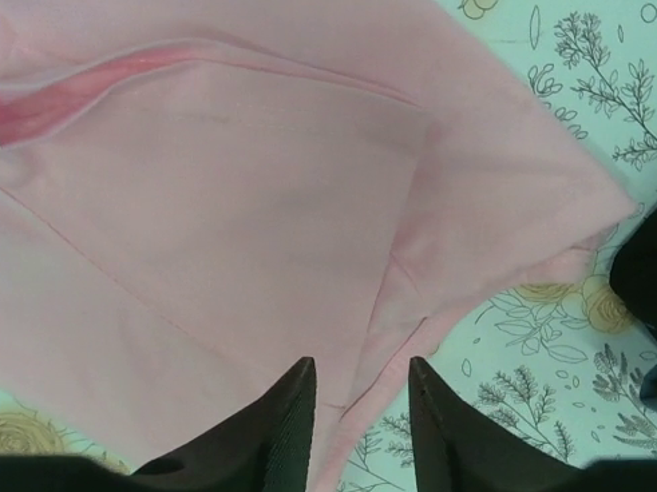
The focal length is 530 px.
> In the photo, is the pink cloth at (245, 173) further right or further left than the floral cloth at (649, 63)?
left
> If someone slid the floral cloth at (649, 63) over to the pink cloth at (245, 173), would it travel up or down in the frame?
down
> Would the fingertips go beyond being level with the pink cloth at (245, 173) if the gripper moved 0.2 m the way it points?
yep
